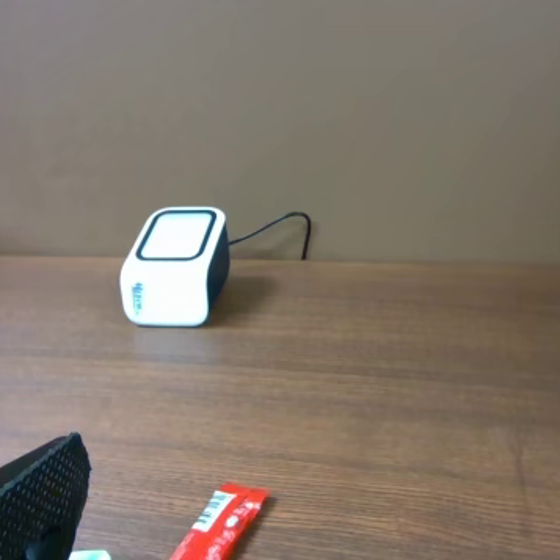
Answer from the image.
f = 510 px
Operator: Compute the distance along the gripper's forward axis from the finger tips to the red packet at (231,512).
[1] 253 millimeters [2] 141 millimeters
Robot: 2
Operator: How far should the fingers shift up or down, in the wrist frame, to be in line with the red packet at (231,512)?
[1] up: 178 millimeters [2] down: 178 millimeters
Robot: 2
Operator: Give me the side offset to the red packet at (231,512), measured from the fingertips.
[1] right: 60 millimeters [2] left: 60 millimeters
Robot: 2
